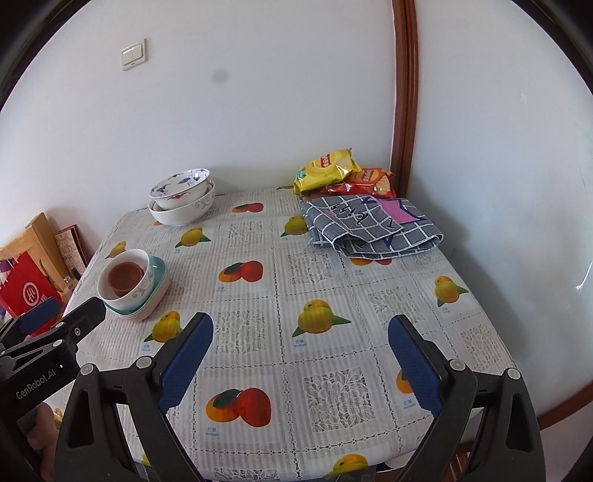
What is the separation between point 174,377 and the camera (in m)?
0.07

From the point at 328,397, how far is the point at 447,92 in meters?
0.71

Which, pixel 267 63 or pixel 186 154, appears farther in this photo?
pixel 186 154

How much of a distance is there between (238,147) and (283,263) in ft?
1.34

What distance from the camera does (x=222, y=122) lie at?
0.55 metres

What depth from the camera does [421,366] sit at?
2.88 inches

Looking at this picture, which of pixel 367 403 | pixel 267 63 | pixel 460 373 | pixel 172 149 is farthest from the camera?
pixel 172 149

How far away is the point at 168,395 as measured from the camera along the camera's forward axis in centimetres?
6.0

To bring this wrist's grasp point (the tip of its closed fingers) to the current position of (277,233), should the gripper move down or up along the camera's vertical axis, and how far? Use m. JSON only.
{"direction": "up", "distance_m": 0.080}

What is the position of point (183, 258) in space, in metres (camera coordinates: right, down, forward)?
(-0.250, 0.011, 0.441)

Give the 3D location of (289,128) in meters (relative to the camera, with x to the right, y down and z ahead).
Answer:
(-0.035, -0.364, 0.597)

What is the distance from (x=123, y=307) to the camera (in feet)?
0.92

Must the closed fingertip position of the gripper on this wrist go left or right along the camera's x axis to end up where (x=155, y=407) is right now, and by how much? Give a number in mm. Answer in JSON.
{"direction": "left", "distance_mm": 45}

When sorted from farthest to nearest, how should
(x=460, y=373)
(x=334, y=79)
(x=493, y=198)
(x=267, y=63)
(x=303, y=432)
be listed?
(x=334, y=79), (x=267, y=63), (x=493, y=198), (x=303, y=432), (x=460, y=373)

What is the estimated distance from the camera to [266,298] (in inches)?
14.29

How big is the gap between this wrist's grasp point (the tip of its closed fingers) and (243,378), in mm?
196

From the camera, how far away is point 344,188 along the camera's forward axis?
575 millimetres

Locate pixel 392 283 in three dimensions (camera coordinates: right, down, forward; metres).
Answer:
(0.159, 0.052, 0.375)

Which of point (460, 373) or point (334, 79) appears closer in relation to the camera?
point (460, 373)

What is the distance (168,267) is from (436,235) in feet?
1.81

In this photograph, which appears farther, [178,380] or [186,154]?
[186,154]

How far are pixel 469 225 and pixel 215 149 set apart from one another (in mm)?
730

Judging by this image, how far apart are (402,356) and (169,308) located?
14.86 inches

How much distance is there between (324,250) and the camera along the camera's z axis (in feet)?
1.45

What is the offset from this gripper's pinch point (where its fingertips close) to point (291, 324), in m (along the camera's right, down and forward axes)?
(-0.016, 0.068, 0.195)

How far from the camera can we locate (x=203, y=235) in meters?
0.49

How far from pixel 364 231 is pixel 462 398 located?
1.339 ft
